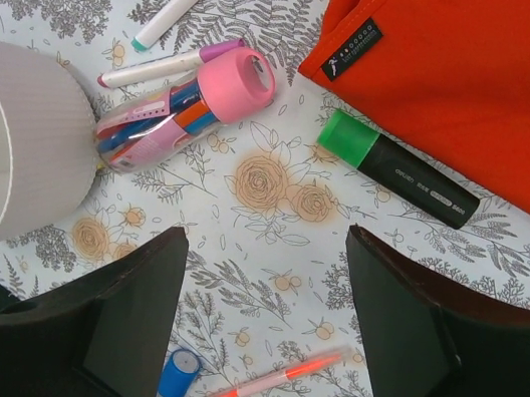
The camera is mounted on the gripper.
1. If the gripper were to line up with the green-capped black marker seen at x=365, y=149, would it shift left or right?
Right.
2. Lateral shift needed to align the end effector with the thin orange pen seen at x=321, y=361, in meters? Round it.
0.04 meters right.
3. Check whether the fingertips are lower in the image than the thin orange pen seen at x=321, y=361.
No.
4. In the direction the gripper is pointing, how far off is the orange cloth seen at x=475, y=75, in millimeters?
93 millimeters.
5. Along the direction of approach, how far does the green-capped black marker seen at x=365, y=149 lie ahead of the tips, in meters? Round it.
0.09 meters.
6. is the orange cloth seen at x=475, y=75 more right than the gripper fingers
Yes.
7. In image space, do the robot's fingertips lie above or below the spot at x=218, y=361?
Above.
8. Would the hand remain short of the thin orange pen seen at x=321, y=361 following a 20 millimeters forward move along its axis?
No.
